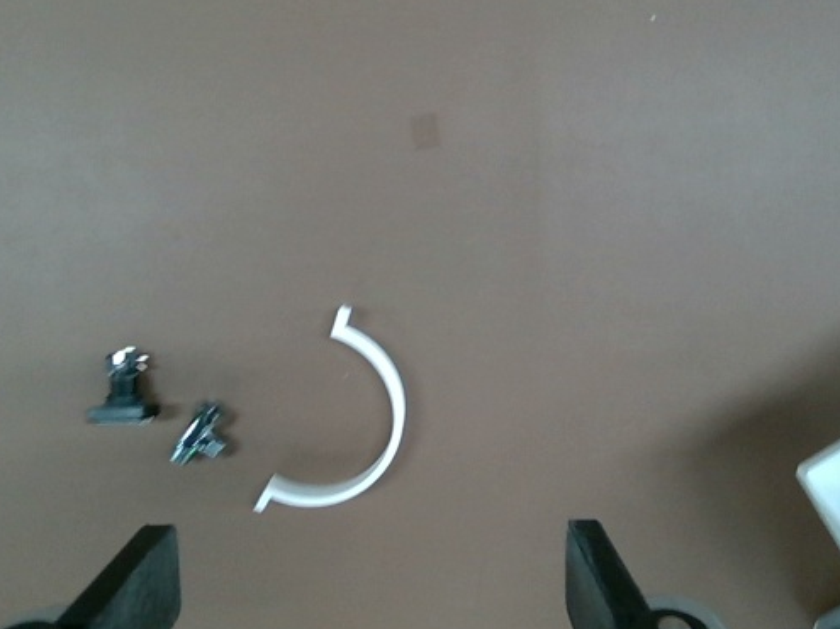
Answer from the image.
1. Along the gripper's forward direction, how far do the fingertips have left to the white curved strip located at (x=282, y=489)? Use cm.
40.6 centimetres
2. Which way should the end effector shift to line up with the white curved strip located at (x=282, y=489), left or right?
left
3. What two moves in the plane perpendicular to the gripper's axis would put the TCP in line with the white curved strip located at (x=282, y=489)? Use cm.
left: 11.0 centimetres, down: 15.2 centimetres
